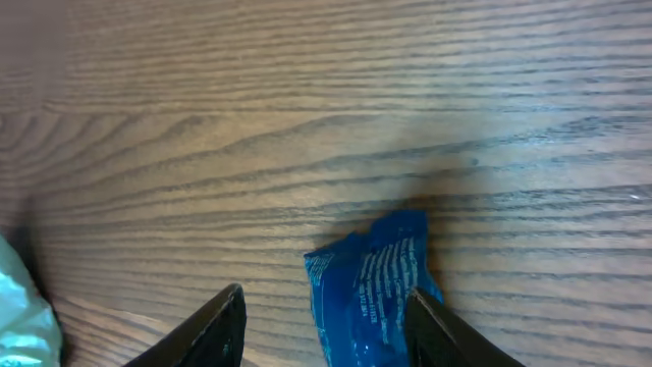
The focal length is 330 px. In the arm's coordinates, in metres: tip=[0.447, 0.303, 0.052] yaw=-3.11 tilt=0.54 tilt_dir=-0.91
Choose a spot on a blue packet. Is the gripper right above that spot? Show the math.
Blue packet: at (368, 269)
Where the gripper would land: (348, 277)
Offset right in the picture ≈ 0.006 m
Offset up in the picture ≈ 0.002 m
Picture right, in the arm's axes = (cos(yaw), sin(yaw)) = (cos(-3.11), sin(-3.11)) = (-1.000, -0.032)
Picture up, in the arm's axes = (-sin(yaw), cos(yaw)) = (0.032, -1.000)
Move = offset right · picture right + offset up · picture up = 0.006 · (-1.000, -0.032) + 0.002 · (0.032, -1.000) = (-0.006, -0.002) m
Target = tip + move = (0.447, 0.303) + (-0.006, -0.002) = (0.441, 0.301) m
Distance to move = √((-0.006)² + (-0.002)²) = 0.006 m
Lined up (within 0.02 m)? 0.006 < 0.02, so yes
